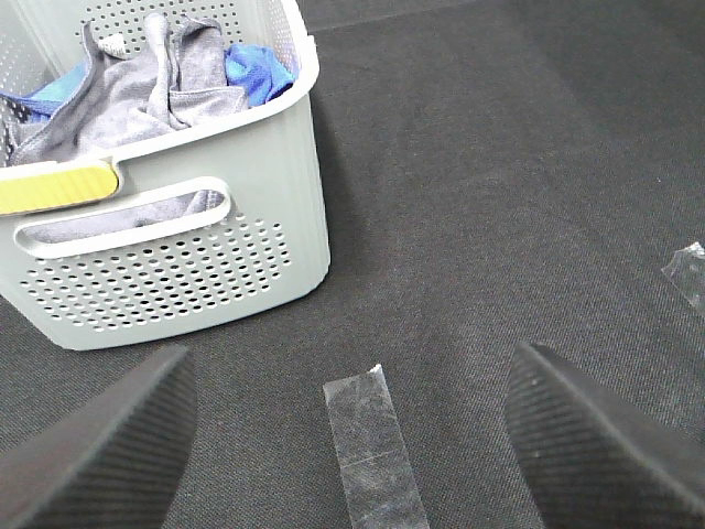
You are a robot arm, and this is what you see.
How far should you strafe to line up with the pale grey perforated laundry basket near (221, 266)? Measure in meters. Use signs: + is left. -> +0.083
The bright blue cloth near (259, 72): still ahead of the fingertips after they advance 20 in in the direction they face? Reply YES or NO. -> NO
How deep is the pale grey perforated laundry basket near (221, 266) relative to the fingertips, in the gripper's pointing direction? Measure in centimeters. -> 23.6
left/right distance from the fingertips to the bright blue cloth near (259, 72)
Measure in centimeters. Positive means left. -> +7.7
